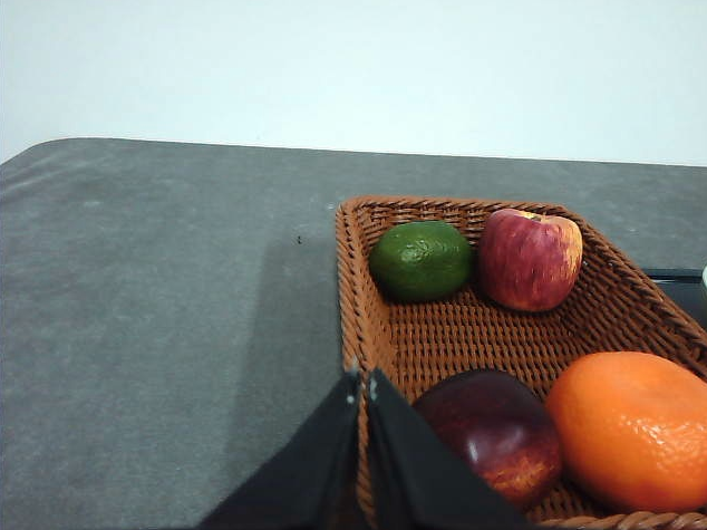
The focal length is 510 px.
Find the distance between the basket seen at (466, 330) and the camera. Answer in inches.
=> 13.8 in from the camera.
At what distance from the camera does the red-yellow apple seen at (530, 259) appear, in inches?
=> It's 13.1 in away.
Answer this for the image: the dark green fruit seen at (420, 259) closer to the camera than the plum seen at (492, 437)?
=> no
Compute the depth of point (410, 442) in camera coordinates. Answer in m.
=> It's roughly 0.090 m from the lens.
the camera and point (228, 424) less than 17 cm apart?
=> no
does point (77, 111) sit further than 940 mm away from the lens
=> no
